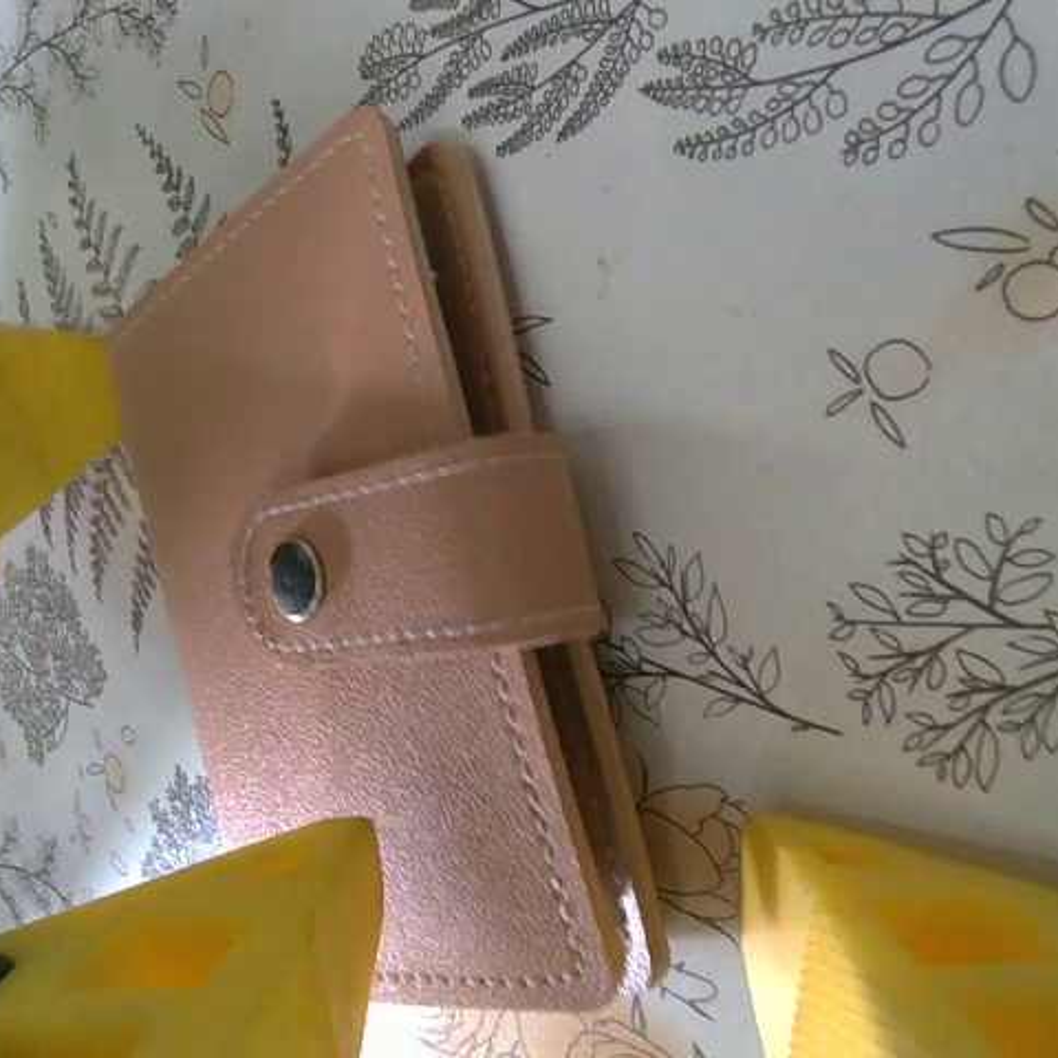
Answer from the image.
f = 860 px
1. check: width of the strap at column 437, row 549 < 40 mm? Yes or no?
yes
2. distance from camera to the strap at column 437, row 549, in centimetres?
9.0
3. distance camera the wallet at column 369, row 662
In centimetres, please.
10.3
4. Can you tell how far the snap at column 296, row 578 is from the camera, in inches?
4.0
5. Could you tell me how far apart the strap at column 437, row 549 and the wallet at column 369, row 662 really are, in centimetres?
2.1
